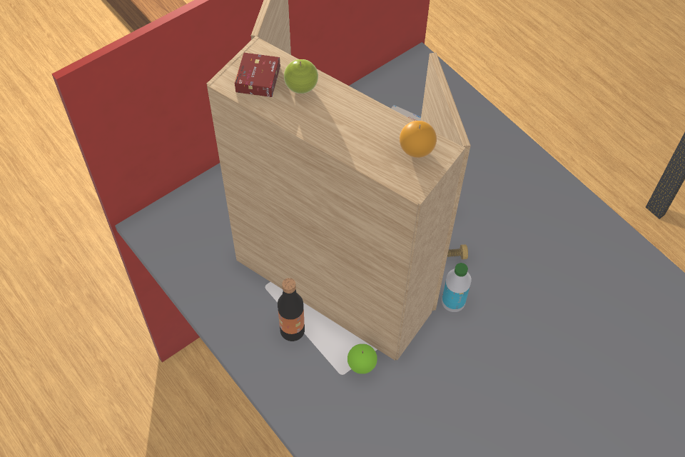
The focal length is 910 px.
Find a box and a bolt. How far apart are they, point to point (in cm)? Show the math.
Box: pixel (257, 74), depth ≈ 174.1 cm
Bolt: pixel (459, 252), depth ≈ 231.1 cm
Gap across the image ≈ 58.1 cm
Depth gap = 231.1 − 174.1 = 57.0 cm
Straight-line distance = √(gap across the image² + depth gap²) = √(58.1² + 57.0²) = 81.4 cm
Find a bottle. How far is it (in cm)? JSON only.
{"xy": [457, 288], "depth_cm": 215.2}
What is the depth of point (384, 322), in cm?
205.5
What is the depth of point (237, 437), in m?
2.95
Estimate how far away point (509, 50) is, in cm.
387.8
